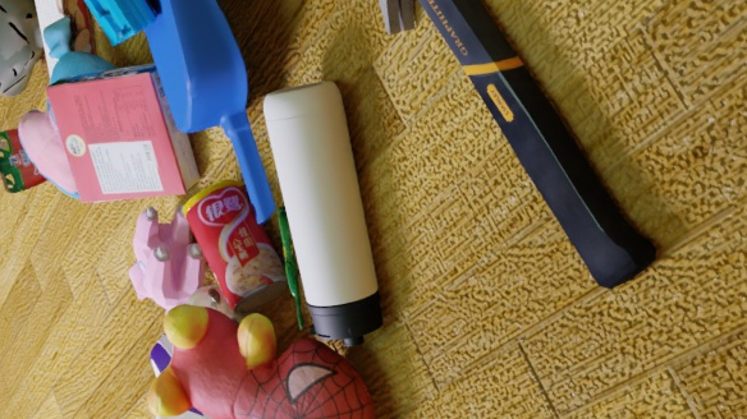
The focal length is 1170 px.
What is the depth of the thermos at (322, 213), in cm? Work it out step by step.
Edges: (298, 86), (350, 345)
True size across the view ≈ 23.4 cm
Size in the image = sqrt((350 - 298)^2 + (345 - 86)^2) = 264 px
Distance = focal length * true size / size in the image = 1170 * 23.4 / 264 = 103.7 cm
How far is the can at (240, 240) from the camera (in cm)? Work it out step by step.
Edges: (208, 185), (263, 306)
True size across the view ≈ 13.4 cm
Size in the image = sqrt((263 - 208)^2 + (306 - 185)^2) = 133 px
Distance = focal length * true size / size in the image = 1170 * 13.4 / 133 = 117.9 cm
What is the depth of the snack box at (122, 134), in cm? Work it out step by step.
Edges: (111, 71), (150, 197)
True size across the view ≈ 14.6 cm
Size in the image = sqrt((150 - 111)^2 + (197 - 71)^2) = 132 px
Distance = focal length * true size / size in the image = 1170 * 14.6 / 132 = 129.4 cm
